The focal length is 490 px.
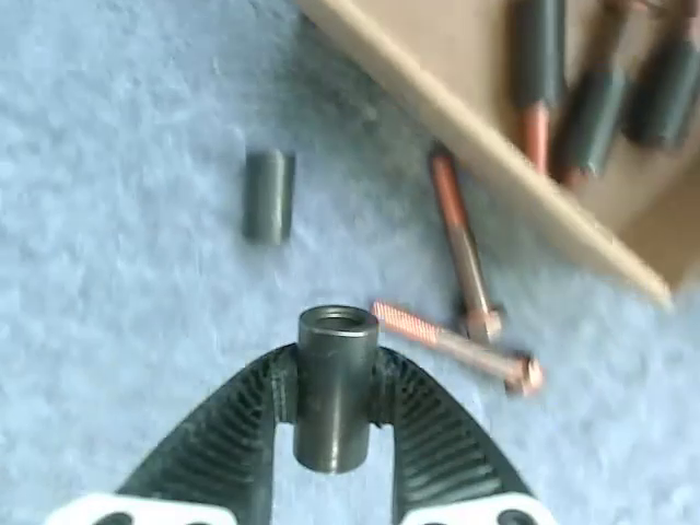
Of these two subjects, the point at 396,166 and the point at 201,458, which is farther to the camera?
the point at 396,166

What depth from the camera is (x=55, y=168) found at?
18.6cm

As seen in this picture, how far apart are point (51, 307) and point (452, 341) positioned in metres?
0.160

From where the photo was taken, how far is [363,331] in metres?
0.107

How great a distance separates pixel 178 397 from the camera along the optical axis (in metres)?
0.207

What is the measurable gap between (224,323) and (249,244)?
35 mm

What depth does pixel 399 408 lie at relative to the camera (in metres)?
0.101

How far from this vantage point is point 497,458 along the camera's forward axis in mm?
86

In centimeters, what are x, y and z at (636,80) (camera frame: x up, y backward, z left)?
(6.6, -17.9, -9.9)

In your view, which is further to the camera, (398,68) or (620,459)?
(620,459)

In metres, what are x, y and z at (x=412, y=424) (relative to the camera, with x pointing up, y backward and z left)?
(-0.032, -0.096, -0.010)

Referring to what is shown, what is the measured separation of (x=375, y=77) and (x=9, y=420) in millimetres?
206

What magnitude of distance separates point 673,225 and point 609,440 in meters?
0.099

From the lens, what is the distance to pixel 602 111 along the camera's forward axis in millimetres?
169

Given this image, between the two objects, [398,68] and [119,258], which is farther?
[119,258]

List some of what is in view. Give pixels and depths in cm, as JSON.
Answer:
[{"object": "held sleeve", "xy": [334, 428], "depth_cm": 10.7}, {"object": "fuzzy grey worktop", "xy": [111, 275], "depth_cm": 19.5}, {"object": "loose sleeve", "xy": [268, 196], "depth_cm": 17.6}, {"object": "cardboard box", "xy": [481, 143], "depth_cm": 14.1}, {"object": "coppery threaded bolt", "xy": [465, 257], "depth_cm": 18.9}]

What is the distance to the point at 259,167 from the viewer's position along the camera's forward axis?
174 mm

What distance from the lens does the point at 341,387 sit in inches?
4.15
